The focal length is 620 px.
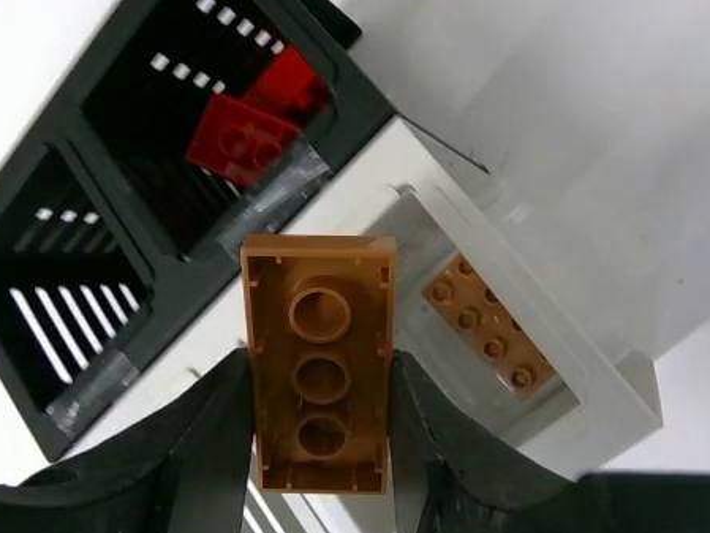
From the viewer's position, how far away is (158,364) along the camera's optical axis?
21.4 centimetres

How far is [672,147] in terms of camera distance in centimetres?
26.5

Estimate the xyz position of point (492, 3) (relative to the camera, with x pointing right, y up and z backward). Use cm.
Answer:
(6.5, 12.4, -29.7)

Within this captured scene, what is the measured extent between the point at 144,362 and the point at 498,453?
6.37 inches

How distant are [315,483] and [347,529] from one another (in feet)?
0.15

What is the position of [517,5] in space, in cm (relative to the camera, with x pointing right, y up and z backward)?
(7.6, 12.1, -29.2)

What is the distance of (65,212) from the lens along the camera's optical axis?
0.889 ft

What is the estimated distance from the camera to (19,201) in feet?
0.81

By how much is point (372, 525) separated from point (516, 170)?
0.18 metres

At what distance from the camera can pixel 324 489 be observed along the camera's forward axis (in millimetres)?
145

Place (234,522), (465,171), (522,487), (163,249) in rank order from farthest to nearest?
(465,171) → (163,249) → (234,522) → (522,487)

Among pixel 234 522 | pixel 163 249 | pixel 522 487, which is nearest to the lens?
pixel 522 487

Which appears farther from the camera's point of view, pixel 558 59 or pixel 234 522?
pixel 558 59

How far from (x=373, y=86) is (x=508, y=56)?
138mm

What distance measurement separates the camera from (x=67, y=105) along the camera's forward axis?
0.23 m

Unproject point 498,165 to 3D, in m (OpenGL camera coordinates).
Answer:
(0.067, 0.047, -0.294)

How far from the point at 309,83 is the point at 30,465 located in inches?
13.27

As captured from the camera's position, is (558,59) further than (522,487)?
Yes

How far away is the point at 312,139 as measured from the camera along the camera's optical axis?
0.19 metres

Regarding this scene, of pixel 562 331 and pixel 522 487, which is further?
pixel 562 331

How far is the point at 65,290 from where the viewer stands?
295 mm

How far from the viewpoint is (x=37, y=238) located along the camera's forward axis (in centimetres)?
27.3
